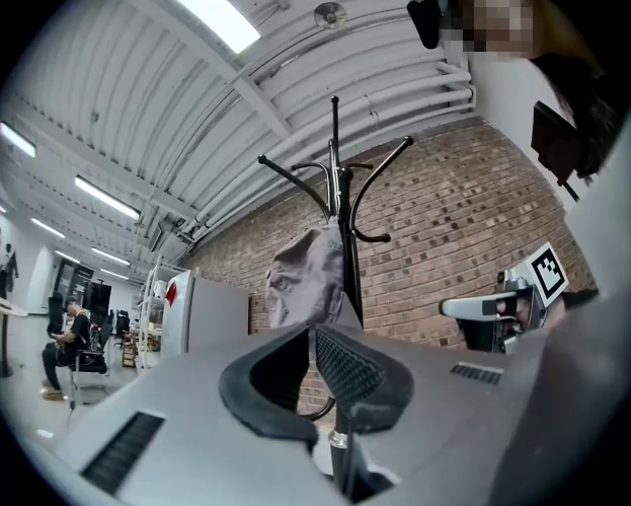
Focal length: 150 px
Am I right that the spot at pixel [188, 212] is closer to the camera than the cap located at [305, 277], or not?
no
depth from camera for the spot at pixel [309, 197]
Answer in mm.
1419 mm
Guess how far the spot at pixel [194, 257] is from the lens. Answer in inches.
96.5 in
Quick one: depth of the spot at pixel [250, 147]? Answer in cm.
144.2 cm
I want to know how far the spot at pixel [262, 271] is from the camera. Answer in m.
1.357 m
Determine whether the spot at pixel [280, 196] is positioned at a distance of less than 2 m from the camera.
yes
